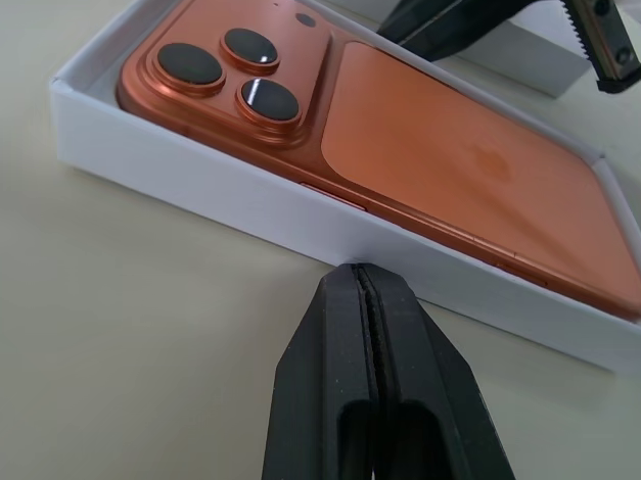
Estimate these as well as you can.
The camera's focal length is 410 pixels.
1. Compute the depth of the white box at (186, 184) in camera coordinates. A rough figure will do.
0.08 m
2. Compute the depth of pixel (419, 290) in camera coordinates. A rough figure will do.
0.10 m
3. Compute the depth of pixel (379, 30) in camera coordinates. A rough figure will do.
0.16 m
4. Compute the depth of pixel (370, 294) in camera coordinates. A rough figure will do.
0.08 m
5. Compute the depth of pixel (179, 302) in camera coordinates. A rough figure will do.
0.08 m
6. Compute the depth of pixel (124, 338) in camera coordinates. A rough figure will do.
0.08 m
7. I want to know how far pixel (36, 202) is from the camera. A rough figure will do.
0.08 m
